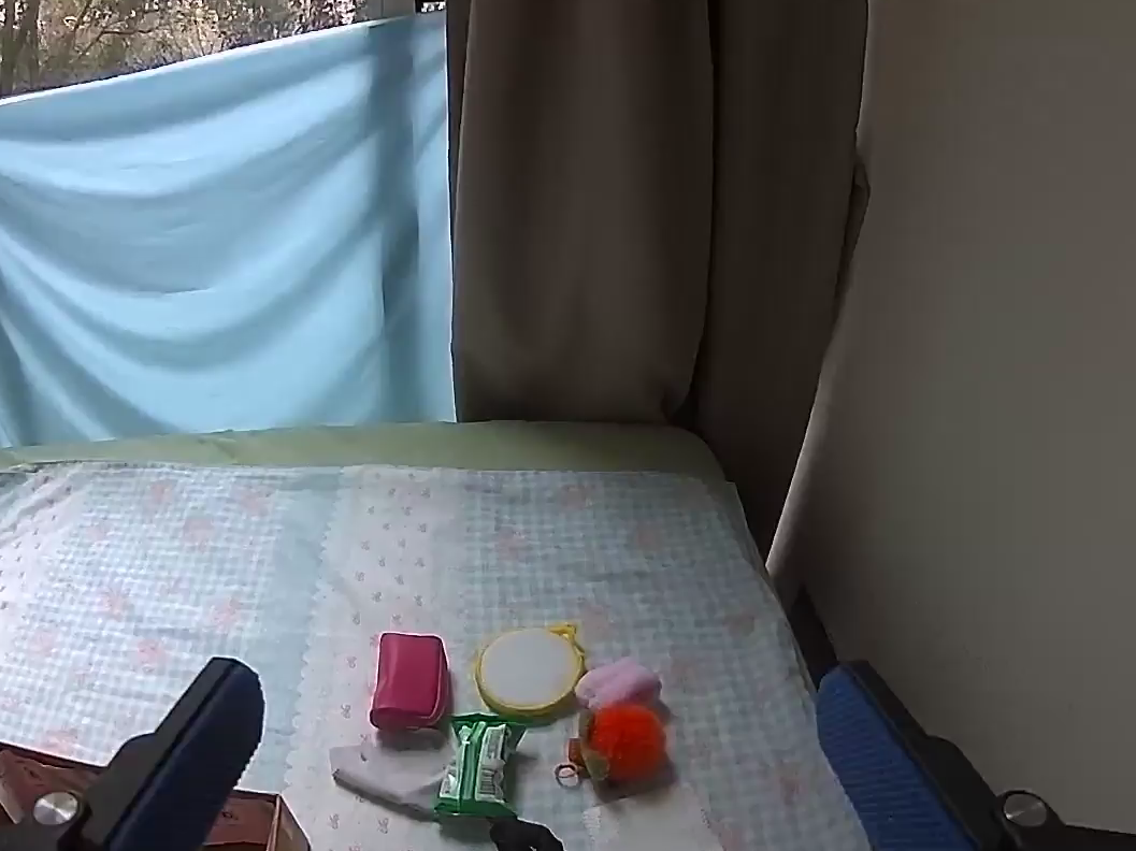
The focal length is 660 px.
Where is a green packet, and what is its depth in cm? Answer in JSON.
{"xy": [470, 790], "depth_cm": 53.0}
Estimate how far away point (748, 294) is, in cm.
89.0
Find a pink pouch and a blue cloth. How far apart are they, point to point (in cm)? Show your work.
Pink pouch: at (411, 697), depth ≈ 60.1 cm
Blue cloth: at (219, 242), depth ≈ 102.6 cm
Offset across the image ≈ 77.3 cm
Depth offset = 102.6 - 60.1 = 42.5 cm
Straight-line distance = sqrt(offset across the image^2 + depth offset^2) = sqrt(77.3^2 + 42.5^2) = 88.2 cm
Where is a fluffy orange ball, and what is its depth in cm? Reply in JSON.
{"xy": [626, 737], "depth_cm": 54.3}
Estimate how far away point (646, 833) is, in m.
0.53
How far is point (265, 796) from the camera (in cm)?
45.6
